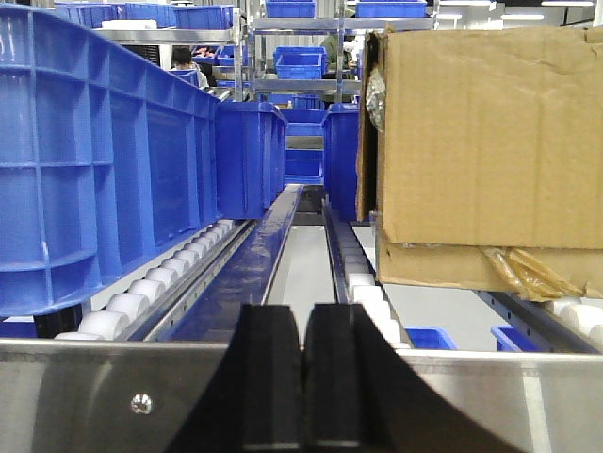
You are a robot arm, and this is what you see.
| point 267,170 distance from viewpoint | 72.5 centimetres |
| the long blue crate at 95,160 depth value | 29.8 centimetres |
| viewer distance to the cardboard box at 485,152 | 33.9 centimetres |
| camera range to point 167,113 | 43.7 centimetres |
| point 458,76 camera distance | 33.5 centimetres |
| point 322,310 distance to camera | 10.7 centimetres |
